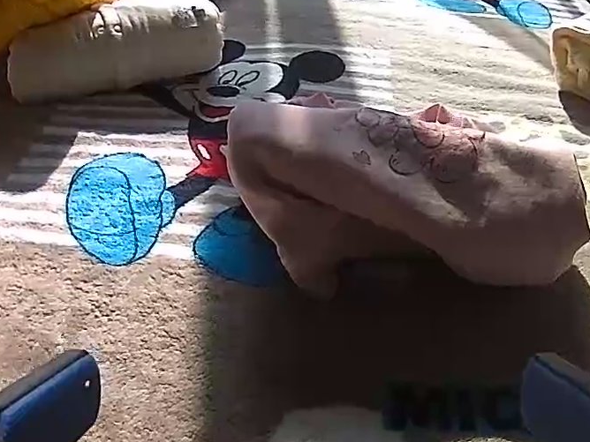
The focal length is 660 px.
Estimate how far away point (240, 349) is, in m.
0.366
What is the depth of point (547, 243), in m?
0.364
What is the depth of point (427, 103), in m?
0.602
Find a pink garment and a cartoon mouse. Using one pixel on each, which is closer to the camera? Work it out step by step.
Pink garment: at (335, 184), depth ≈ 37.1 cm
Cartoon mouse: at (124, 205), depth ≈ 45.7 cm
Depths: 37.1 < 45.7
Closer to the camera: pink garment
